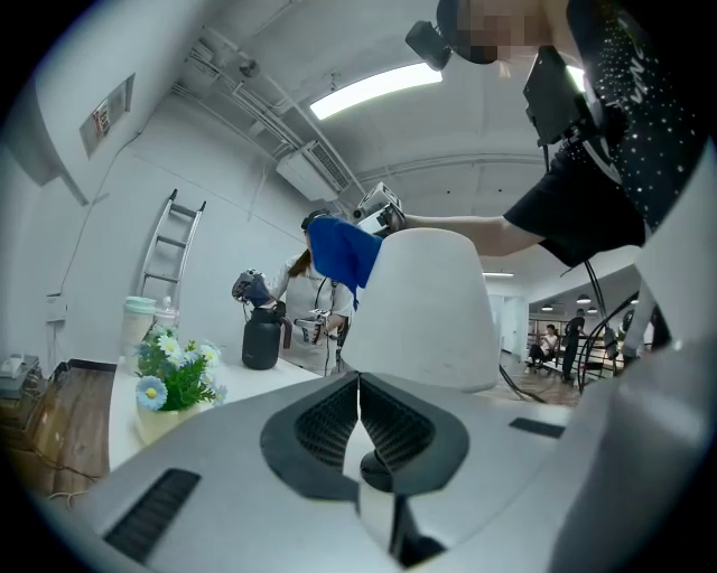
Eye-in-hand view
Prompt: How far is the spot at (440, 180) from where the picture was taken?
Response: around 2.66 m

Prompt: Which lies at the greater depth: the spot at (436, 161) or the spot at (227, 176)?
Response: the spot at (436, 161)

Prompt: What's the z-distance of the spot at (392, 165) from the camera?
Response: around 2.43 m

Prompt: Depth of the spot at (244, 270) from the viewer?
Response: around 2.10 m

